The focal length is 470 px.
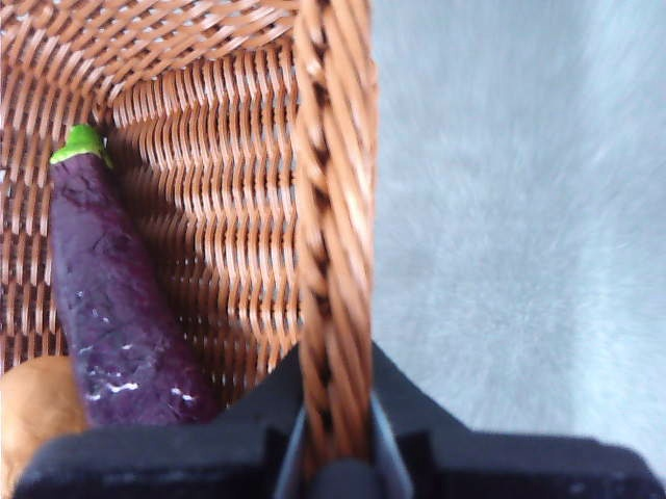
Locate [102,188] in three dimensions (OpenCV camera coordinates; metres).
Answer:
(-0.108, -0.027, 0.213)

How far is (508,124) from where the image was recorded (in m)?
0.248

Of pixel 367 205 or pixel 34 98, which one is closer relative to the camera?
pixel 367 205

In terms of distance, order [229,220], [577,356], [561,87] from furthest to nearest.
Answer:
[561,87]
[577,356]
[229,220]

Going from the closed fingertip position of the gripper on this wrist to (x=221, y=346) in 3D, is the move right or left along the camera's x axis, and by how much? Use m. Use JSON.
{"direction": "left", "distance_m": 0.050}

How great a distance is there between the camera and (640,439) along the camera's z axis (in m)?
0.206

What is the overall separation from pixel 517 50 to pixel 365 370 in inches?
8.95

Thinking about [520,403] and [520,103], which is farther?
[520,103]

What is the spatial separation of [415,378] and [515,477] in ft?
0.638

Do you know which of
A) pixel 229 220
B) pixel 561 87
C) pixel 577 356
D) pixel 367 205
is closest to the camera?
pixel 367 205

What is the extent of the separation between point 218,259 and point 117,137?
9.2 centimetres

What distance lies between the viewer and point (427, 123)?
0.263 m

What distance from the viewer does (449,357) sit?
23.9 cm

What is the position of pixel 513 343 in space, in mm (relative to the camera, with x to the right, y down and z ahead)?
(84, 47, 230)

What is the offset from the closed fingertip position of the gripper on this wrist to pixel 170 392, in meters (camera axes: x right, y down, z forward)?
(-0.064, 0.028, 0.041)

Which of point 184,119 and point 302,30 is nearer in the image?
point 302,30

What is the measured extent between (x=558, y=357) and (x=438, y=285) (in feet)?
0.213

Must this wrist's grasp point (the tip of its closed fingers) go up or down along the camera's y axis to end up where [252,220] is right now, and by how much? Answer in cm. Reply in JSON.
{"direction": "up", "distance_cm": 3.7}

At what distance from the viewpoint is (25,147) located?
220 millimetres

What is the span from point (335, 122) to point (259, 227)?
10.5cm

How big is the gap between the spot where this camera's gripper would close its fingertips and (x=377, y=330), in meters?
0.123

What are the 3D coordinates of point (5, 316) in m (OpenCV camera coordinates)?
(-0.150, 0.031, 0.210)

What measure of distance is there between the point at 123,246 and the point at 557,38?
0.782ft

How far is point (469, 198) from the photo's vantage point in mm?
249

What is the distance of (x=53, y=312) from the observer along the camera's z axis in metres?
0.220

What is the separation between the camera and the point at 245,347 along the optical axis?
0.189 metres

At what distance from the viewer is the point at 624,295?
21.7cm
